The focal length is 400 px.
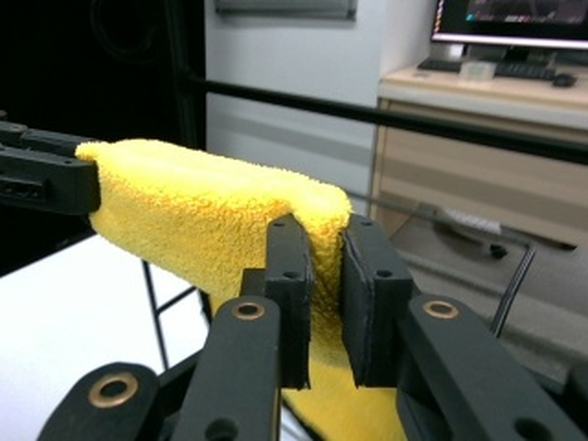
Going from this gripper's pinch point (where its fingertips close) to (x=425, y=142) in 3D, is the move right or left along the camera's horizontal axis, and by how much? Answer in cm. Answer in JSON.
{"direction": "right", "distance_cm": 45.3}

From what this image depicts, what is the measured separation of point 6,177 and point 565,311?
1721 mm

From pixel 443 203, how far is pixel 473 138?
52.1 centimetres

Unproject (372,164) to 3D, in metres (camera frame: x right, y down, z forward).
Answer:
(0.293, -0.212, 1.514)

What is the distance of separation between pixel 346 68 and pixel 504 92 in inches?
20.07

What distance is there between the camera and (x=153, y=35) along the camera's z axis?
4.872 feet

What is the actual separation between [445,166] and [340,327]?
4.639ft

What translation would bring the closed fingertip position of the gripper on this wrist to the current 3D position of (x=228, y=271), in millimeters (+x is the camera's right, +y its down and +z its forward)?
(-28, 10, 19)

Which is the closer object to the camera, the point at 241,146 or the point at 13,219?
the point at 13,219

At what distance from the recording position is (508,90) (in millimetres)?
1206

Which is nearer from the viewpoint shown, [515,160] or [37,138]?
[37,138]

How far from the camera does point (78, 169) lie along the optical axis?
6.40 inches

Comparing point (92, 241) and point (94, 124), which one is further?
point (94, 124)

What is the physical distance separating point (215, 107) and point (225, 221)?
188.2cm

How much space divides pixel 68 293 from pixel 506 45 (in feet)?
5.32

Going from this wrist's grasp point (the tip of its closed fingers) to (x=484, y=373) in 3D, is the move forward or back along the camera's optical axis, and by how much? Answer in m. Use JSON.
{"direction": "back", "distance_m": 0.060}

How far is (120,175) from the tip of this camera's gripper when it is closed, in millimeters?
97

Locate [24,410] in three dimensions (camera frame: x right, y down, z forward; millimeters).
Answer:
(-282, 199, 407)

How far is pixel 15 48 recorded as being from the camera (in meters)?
1.20

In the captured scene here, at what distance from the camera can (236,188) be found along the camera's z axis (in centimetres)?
12.3

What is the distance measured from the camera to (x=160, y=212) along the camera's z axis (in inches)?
5.82

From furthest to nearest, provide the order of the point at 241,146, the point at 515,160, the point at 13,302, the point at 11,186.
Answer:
1. the point at 241,146
2. the point at 515,160
3. the point at 13,302
4. the point at 11,186

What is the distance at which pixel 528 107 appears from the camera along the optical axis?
1124mm

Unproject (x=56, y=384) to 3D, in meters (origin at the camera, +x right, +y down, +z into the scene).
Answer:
(-0.265, 0.183, 0.436)

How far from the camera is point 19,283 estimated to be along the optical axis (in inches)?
23.02

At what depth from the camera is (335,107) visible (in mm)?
1160

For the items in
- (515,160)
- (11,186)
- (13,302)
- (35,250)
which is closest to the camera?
(11,186)
